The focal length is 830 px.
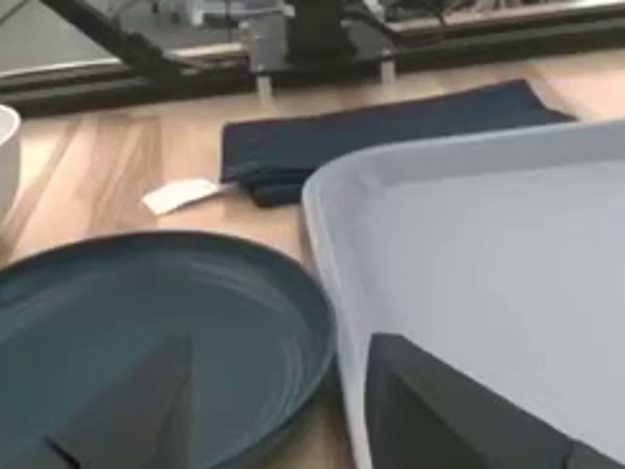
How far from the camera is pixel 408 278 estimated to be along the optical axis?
1.448 feet

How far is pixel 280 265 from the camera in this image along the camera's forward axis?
40.6 centimetres

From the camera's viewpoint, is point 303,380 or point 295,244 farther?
point 295,244

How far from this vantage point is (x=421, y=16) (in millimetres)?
830

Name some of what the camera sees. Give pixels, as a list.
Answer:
- dark teal plate (108, 360)

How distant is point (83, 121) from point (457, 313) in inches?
16.68

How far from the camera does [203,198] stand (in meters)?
0.55

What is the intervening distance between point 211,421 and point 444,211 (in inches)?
8.74

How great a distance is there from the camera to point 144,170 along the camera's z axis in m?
0.60

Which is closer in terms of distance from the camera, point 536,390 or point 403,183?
point 536,390

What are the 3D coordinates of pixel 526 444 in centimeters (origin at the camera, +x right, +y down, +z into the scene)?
(1.9, 1.9, 7.7)

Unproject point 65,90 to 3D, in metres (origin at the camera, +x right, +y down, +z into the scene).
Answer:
(-0.229, -0.132, 0.743)

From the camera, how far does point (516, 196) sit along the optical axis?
51.2 cm

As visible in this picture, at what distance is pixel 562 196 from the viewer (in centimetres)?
50.7

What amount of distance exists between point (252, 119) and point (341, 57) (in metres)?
0.11

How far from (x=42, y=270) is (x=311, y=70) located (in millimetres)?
369

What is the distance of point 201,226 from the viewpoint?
0.51 meters

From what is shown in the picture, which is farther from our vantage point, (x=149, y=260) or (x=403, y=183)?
(x=403, y=183)
